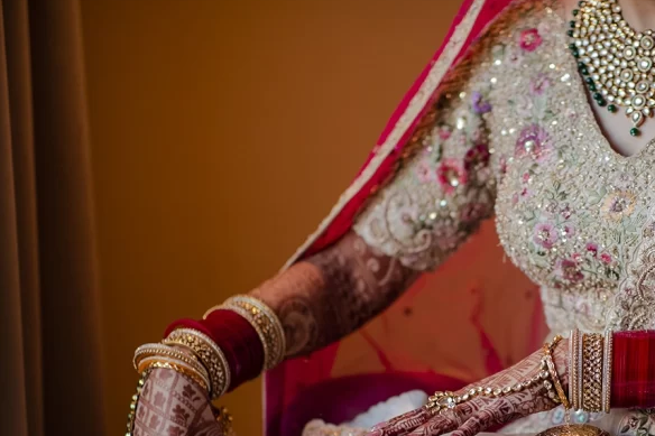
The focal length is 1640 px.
> depth from camera for the red bangle located at (230, 343)
[a] 128 centimeters [b] 282 centimeters [c] 190 centimeters
a
> Please tell me whether the embroidered blouse or point (498, 339) is farther from the camera.
[a] the embroidered blouse [b] point (498, 339)
b
> In this image, is point (504, 53) over 300 centimeters away from the camera?
[a] No [b] Yes
a
